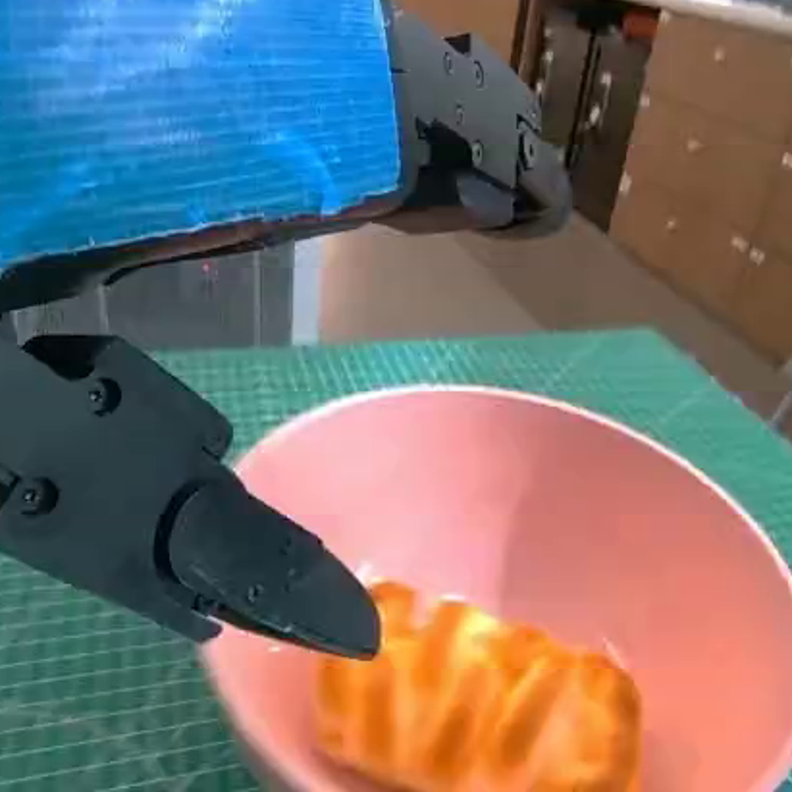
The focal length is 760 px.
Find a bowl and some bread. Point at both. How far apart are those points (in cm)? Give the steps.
Bowl: at (615, 513), depth ≈ 31.4 cm
Bread: at (482, 704), depth ≈ 22.3 cm
Offset across the image ≈ 7.4 cm
Depth offset = 31.4 - 22.3 = 9.1 cm
Distance = √(offset across the image² + depth offset²) = √(7.4² + 9.1²) = 11.7 cm
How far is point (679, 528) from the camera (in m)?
0.295
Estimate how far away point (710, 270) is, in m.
2.153
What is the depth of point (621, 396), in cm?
52.2
